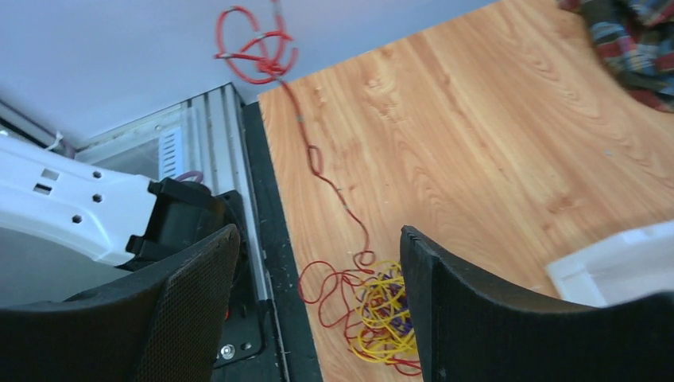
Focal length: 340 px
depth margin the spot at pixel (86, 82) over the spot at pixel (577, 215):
6.2 in
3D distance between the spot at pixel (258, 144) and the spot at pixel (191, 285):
16.6 in
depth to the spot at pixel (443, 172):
15.5 in
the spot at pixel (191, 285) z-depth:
3.8 in
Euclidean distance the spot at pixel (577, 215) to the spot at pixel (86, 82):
25.6 in
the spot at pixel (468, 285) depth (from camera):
3.2 in
